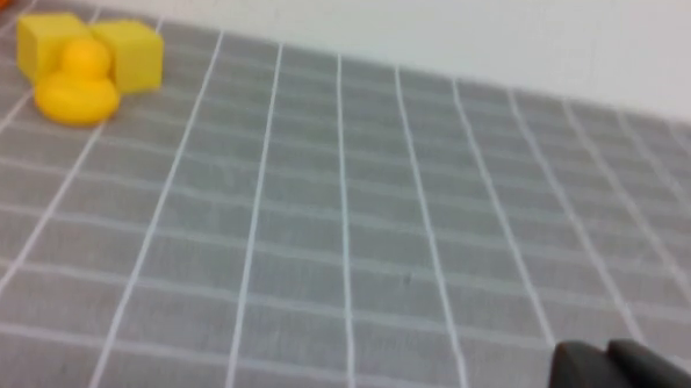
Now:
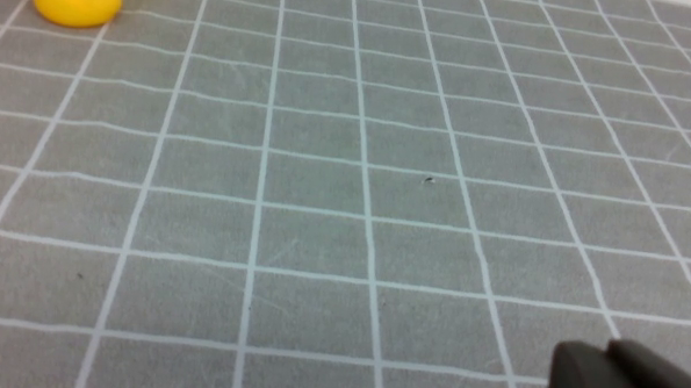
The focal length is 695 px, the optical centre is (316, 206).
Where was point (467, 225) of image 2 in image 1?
[445, 324]
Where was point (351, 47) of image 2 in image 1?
[336, 149]
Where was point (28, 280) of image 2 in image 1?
[12, 371]
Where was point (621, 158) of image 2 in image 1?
[593, 263]
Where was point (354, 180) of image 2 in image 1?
[336, 278]
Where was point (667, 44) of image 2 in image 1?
[637, 155]
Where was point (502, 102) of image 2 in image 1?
[479, 208]
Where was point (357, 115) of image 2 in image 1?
[340, 215]
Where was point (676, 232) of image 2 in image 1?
[647, 336]
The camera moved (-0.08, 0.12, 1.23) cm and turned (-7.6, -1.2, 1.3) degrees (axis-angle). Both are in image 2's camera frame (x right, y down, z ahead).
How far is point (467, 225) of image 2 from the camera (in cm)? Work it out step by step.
In image 1: (445, 324)
Lens distortion: small
With the camera's turn undone = (445, 324) rotated by (7.6, 1.2, -1.3) degrees = (460, 228)
Disparity in x = 460 - 467 = -7 px, too small to triangulate
Depth ~ 32.4 cm
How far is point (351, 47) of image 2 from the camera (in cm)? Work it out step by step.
In image 1: (336, 149)
Lens distortion: small
With the camera's turn undone = (336, 149) rotated by (7.6, 1.2, -1.3) degrees = (349, 54)
Disparity in y = 54 - 47 = 7 px, too small to triangulate
Depth ~ 44.3 cm
